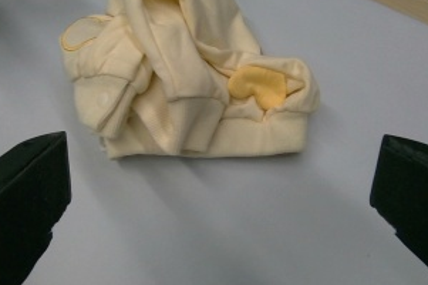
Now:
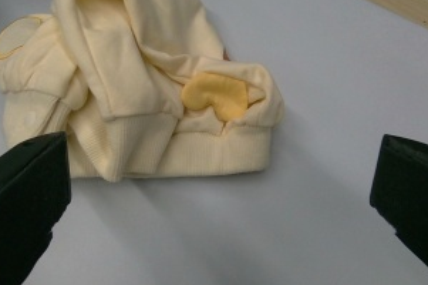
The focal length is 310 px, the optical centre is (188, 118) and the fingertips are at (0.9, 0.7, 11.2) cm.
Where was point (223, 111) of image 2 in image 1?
[264, 100]
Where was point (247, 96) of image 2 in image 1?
[285, 87]
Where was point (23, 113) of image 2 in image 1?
[96, 94]
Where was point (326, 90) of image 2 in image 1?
[354, 86]
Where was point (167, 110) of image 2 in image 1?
[217, 96]
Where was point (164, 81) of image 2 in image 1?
[213, 72]
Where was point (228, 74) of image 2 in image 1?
[269, 67]
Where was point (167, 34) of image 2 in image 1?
[214, 32]
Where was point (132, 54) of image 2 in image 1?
[190, 46]
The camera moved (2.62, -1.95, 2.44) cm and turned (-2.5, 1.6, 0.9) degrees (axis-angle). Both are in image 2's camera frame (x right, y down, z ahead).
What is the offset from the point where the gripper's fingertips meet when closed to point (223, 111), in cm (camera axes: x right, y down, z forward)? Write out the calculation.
In image 1: (264, 100)
Lens distortion: small
Without the rotation = (264, 100) rotated by (2.5, -1.6, -0.9) degrees = (255, 85)
Parallax in x = 255 - 223 = 32 px
Pixels from centre = 255 - 188 = 67 px
Depth = (focal length × move right - pixels from centre × move ahead) / parallax = (310 × 2.62 - 67 × 2.44) / 32 = (812.2 - 163.48) / 32 = 648.72 / 32 = 20.3 cm
Right of the camera = (x - centre x) × depth / focal length = (223 - 188) × 20.3 / 310 = 2.3 cm
Down from the camera = (y - centre y) × depth / focal length = (111 - 118) × 20.3 / 310 = -0.5 cm
From the fingertips = (right, down, depth) - fingertips = (2.3, -0.5, 20.3) - (0.9, 0.7, 11.2) = (1.4, -1.2, 9.1) cm
Would closing now pinch that exact spot? no
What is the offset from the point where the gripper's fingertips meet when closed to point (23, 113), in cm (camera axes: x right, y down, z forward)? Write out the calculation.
In image 1: (96, 94)
Lens distortion: small
Without the rotation = (96, 94) rotated by (2.5, -1.6, -0.9) degrees = (86, 82)
Parallax in x = 86 - 23 = 63 px
Pixels from centre = 86 - 188 = -102 px
Depth = (focal length × move right - pixels from centre × move ahead) / parallax = (310 × 2.62 - (-102) × 2.44) / 63 = (812.2 - (-248.88)) / 63 = 1061.08 / 63 = 16.8 cm
Right of the camera = (x - centre x) × depth / focal length = (23 - 188) × 16.8 / 310 = -8.9 cm
Down from the camera = (y - centre y) × depth / focal length = (113 - 118) × 16.8 / 310 = -0.3 cm
From the fingertips = (right, down, depth) - fingertips = (-8.9, -0.3, 16.8) - (0.9, 0.7, 11.2) = (-9.8, -1.0, 5.6) cm
Would closing now pinch that exact spot? no
